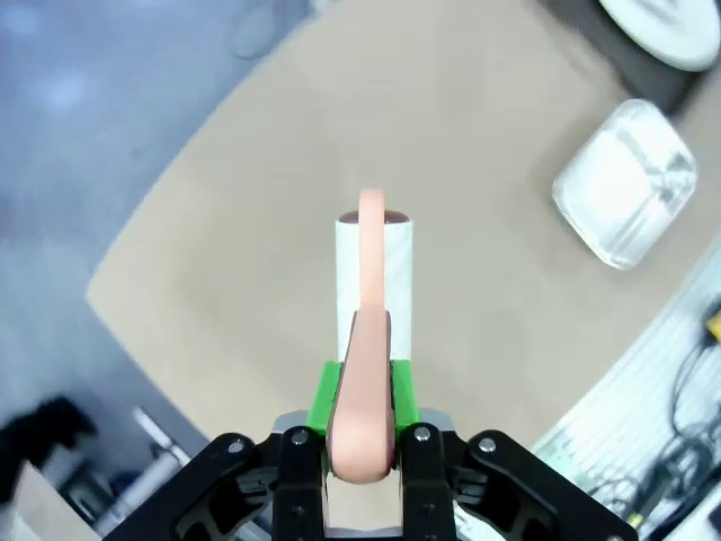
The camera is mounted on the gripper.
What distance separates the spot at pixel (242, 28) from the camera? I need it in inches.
50.9 inches.
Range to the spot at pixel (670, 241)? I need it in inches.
Approximately 16.9 inches.
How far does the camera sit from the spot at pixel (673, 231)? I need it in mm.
The camera is 429 millimetres from the spot at pixel (673, 231).
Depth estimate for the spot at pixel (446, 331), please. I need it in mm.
It's about 471 millimetres away.
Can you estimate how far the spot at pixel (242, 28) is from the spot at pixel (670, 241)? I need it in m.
About 1.497 metres, straight-line.
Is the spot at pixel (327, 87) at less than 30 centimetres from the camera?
No.
